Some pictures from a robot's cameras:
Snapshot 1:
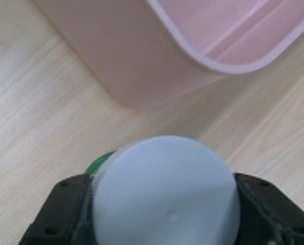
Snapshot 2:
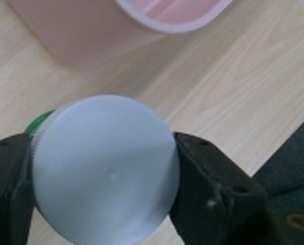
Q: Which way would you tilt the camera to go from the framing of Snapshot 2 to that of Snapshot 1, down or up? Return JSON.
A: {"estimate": "up"}
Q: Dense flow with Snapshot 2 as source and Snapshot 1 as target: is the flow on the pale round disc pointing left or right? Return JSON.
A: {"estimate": "right"}
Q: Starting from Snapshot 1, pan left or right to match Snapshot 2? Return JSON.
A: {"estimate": "right"}
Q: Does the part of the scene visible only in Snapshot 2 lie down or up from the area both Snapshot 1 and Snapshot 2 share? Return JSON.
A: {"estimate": "down"}
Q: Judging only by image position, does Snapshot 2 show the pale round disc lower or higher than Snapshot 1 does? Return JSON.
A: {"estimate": "higher"}
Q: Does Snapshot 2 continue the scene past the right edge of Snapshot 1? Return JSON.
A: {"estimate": "yes"}
